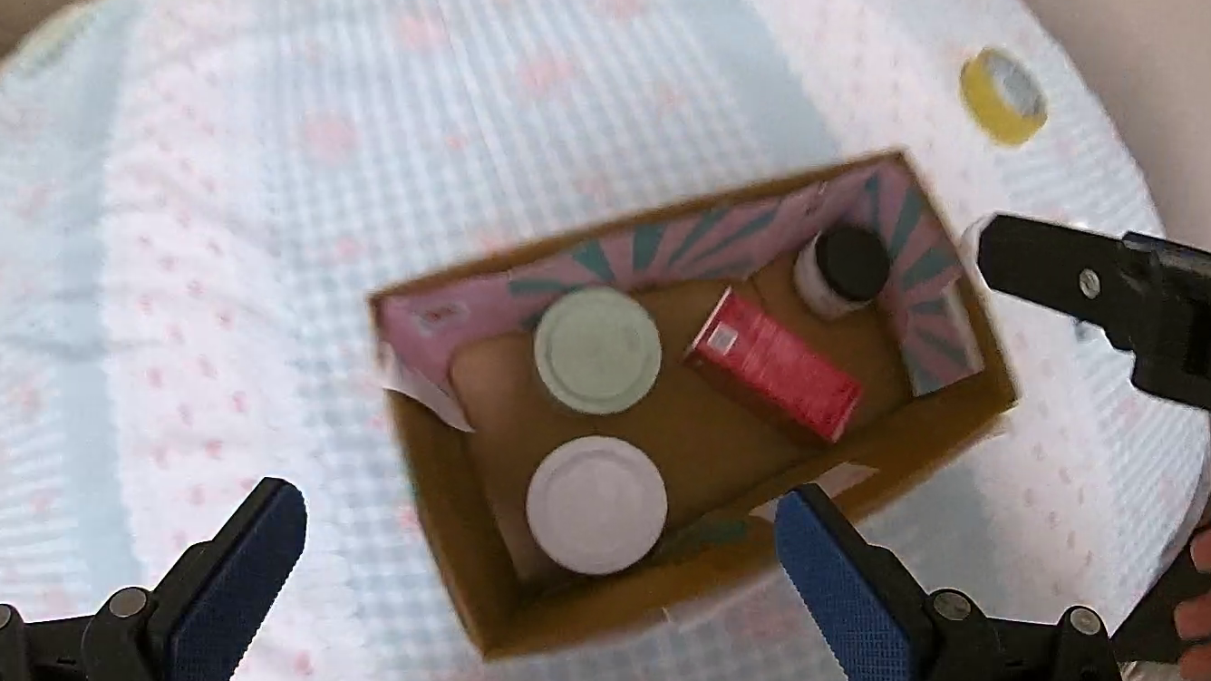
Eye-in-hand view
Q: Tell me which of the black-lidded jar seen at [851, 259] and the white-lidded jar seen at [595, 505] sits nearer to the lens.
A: white-lidded jar
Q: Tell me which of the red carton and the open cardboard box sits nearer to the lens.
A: open cardboard box
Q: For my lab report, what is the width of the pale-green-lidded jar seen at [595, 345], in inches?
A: 2.7
